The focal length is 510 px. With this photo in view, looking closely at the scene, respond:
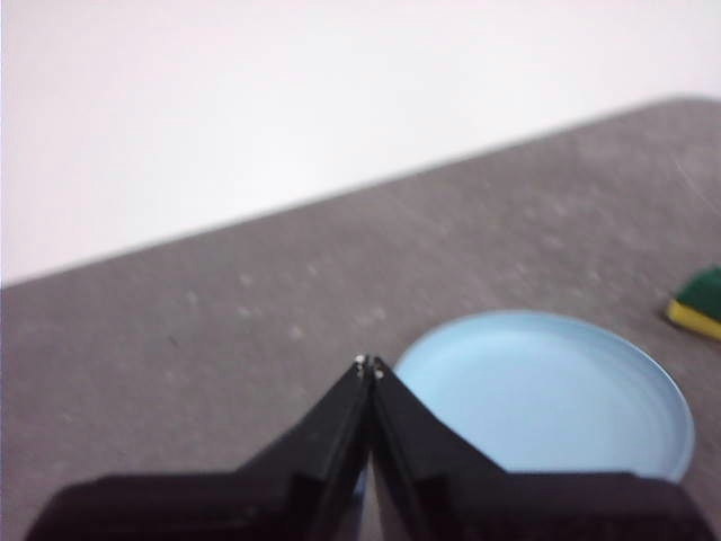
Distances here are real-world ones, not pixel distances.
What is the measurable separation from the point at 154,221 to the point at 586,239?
0.582m

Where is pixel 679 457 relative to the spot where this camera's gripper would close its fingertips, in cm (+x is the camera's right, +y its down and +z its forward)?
(19.4, 8.9, 18.8)

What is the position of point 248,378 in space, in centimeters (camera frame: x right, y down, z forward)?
(-10.9, 9.6, 46.1)

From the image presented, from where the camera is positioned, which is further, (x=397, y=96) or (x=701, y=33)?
(x=701, y=33)

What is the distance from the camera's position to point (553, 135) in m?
0.952

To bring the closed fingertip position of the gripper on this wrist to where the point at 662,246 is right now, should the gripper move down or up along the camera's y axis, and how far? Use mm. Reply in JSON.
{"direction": "up", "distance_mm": 55}

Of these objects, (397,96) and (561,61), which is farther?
(561,61)

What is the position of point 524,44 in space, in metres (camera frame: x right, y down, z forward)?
(0.261, -0.382, 0.865)

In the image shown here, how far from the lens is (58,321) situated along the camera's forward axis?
0.593 m

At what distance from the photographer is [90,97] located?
64.4 cm

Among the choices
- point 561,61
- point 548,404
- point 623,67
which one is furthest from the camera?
point 623,67

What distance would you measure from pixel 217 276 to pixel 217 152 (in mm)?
202

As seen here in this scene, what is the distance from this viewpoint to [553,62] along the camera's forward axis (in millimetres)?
903

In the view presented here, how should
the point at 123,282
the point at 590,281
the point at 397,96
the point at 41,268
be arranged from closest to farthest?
1. the point at 590,281
2. the point at 123,282
3. the point at 41,268
4. the point at 397,96

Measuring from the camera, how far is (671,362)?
41.1 centimetres

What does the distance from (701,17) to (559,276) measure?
32.15 inches

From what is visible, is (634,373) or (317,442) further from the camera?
(634,373)

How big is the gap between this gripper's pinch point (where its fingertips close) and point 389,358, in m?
0.333

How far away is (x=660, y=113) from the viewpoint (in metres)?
0.985

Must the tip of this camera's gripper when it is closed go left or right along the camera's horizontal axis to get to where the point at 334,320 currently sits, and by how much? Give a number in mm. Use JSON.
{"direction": "left", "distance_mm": 36}

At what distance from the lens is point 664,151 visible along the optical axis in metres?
0.807

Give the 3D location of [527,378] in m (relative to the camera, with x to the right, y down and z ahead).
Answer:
(0.126, 0.085, 0.408)

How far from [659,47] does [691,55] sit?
0.098 meters

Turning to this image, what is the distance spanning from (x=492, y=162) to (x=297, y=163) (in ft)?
1.079

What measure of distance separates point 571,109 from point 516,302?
0.607 meters

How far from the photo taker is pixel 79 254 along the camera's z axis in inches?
28.24

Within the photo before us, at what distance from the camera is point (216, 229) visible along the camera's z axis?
2.548 feet
